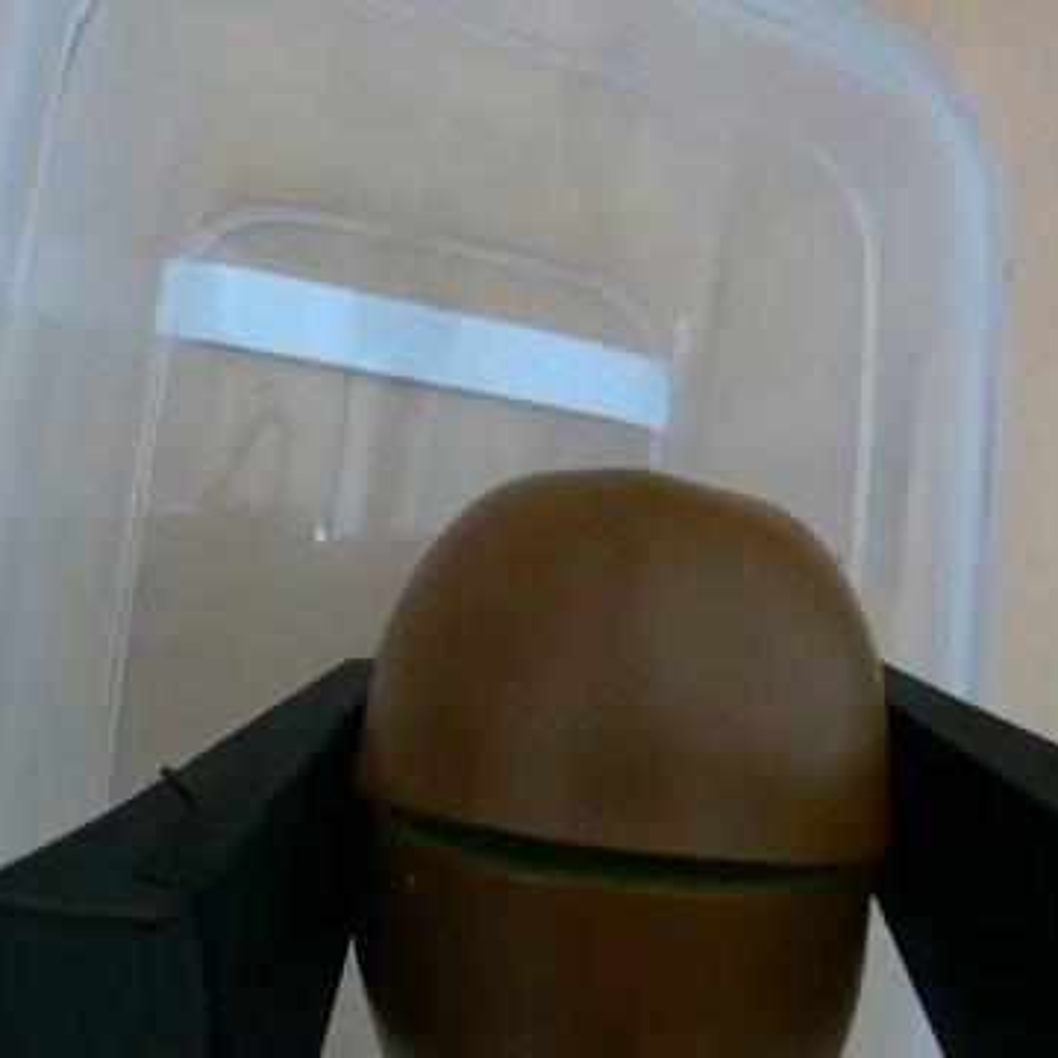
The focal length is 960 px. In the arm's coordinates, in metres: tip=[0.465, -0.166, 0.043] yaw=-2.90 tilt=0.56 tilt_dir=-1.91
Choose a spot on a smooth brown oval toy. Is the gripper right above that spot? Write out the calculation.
Smooth brown oval toy: pixel (621, 750)
Where the gripper would land: (599, 697)
Gap right in the picture ~ -0.013 m (as if seen from straight overhead; perspective puts the point's pixel right of the landing spot)
Gap up in the picture ~ -0.002 m
Picture right, in the arm's axes = (cos(yaw), sin(yaw)) = (cos(-2.90), sin(-2.90)) = (-0.971, -0.239)
Picture up, in the arm's axes = (-sin(yaw), cos(yaw)) = (0.239, -0.971)
Move = gap right * picture right + gap up * picture up = -0.013 * (-0.971, -0.239) + (-0.002) * (0.239, -0.971) = (0.012, 0.005) m
New position = tip + move = (0.465, -0.166) + (0.012, 0.005) = (0.477, -0.161) m
Distance to move = sqrt(0.012**2 + 0.005**2) = 0.013 m
Lined up (within 0.02 m)? 0.013 < 0.02, so yes
